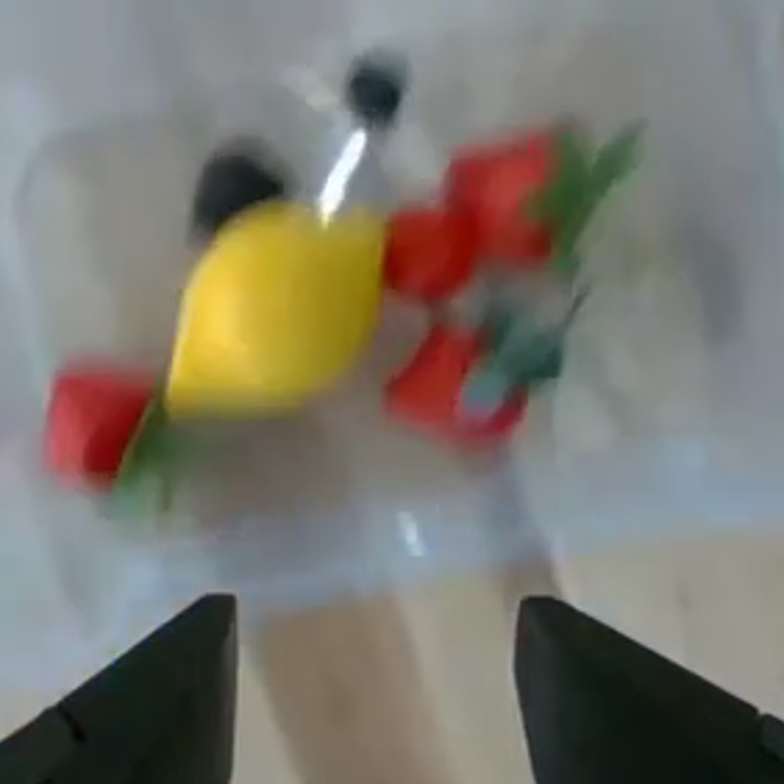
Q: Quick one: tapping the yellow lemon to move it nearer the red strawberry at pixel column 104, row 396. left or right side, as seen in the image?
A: right
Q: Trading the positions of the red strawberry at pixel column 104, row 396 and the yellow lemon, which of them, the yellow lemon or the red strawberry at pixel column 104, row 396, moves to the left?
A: the yellow lemon
